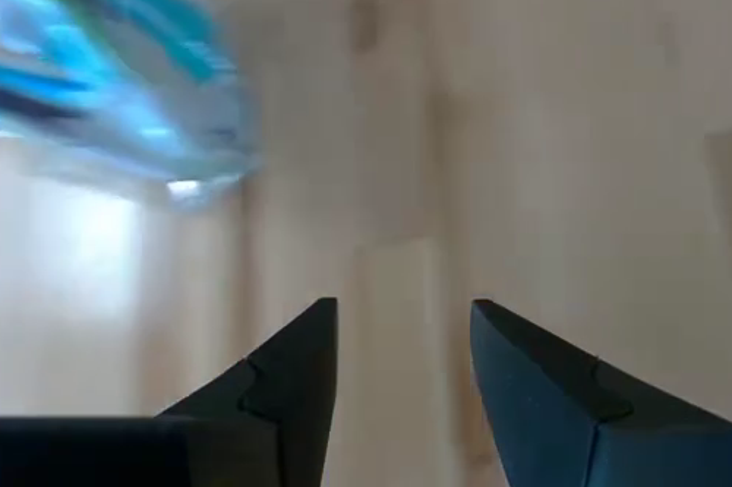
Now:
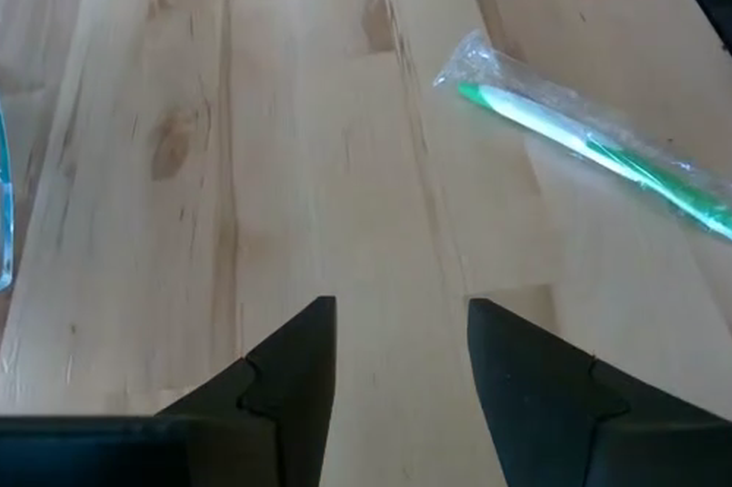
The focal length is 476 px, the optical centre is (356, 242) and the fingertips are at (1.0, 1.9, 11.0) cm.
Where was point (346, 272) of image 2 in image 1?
[562, 137]
